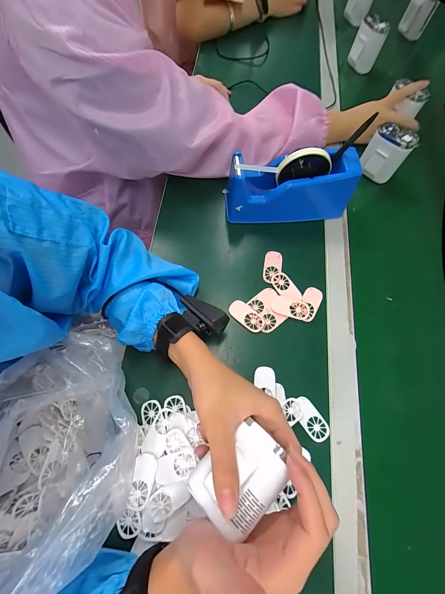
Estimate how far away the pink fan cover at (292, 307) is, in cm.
39.1
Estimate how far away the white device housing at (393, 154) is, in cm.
46.0
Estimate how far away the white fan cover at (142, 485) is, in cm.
30.1
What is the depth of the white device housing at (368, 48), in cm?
56.9
